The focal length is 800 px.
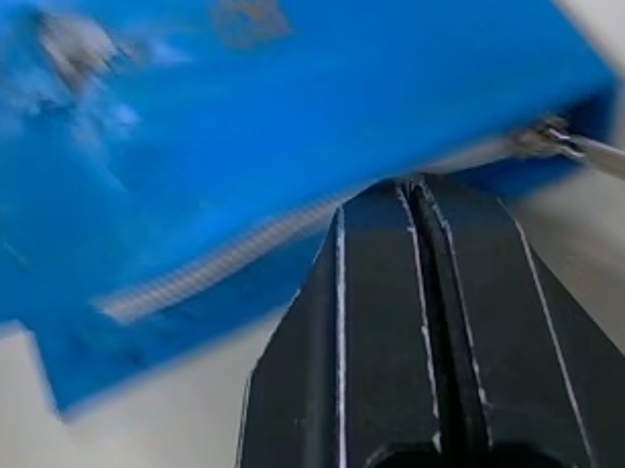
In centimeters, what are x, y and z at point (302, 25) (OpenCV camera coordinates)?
(-0.1, -2.8, 10.7)

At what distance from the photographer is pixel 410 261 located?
0.078 meters

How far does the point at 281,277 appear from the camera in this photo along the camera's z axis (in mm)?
104

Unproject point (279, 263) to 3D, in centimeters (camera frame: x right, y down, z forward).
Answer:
(-0.4, 0.4, 10.2)

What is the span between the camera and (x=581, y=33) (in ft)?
0.329

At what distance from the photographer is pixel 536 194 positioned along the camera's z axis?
109 mm

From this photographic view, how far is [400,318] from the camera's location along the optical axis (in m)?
0.068

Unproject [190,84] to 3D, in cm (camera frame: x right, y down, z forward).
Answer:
(-1.6, -2.0, 10.5)

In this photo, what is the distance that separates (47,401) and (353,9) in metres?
0.066

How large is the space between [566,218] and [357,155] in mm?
32

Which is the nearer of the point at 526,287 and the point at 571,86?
the point at 526,287

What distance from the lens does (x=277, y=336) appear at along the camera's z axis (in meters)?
0.073

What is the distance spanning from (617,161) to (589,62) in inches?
0.66

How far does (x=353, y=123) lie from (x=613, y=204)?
0.038 meters

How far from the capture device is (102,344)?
0.329 ft

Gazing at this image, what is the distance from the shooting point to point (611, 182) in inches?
4.28

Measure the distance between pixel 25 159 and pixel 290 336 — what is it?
52 mm

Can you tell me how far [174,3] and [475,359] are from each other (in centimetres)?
7.2

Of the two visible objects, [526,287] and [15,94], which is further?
[15,94]

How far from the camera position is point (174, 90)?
0.105 meters

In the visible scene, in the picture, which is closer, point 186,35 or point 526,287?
point 526,287
